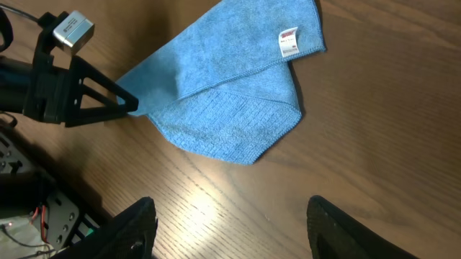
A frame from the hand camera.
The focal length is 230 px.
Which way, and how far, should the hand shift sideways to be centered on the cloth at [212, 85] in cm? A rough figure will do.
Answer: 2 cm to the left
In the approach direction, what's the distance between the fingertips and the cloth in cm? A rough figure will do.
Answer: Around 24 cm
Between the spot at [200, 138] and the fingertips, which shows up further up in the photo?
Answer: The spot at [200, 138]
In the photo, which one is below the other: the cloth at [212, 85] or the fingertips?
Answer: The fingertips
